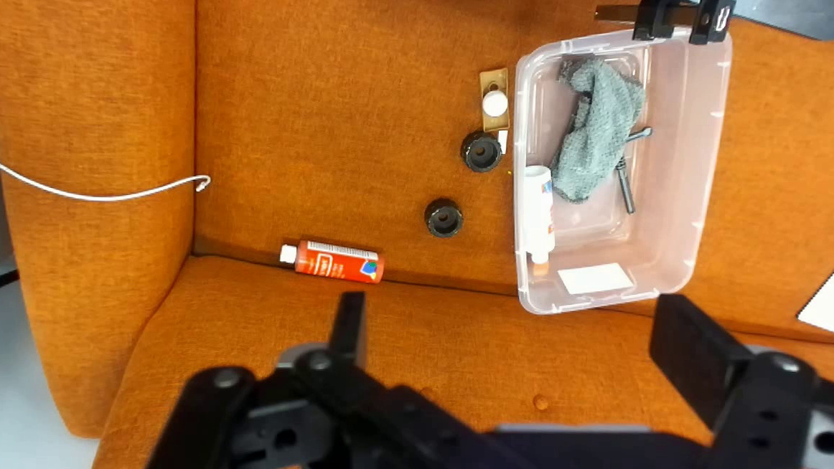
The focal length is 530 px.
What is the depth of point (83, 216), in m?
0.658
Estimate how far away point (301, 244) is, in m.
0.868
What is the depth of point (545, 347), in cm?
85.2
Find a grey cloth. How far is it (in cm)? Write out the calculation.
Pixel: (611, 104)
Edges: (593, 190), (603, 61)
Span in the image = √((603 - 593)² + (190 - 61)²) = 129 px
Physical span ≈ 19.6 cm
Distance = focal length × physical span / span in the image = 530 × 19.6 / 129 = 80.5 cm
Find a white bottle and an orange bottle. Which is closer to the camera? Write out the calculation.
White bottle: pixel (537, 174), depth ≈ 79.4 cm
Orange bottle: pixel (324, 260), depth ≈ 87.5 cm
Comparison: 79.4 < 87.5
Closer: white bottle
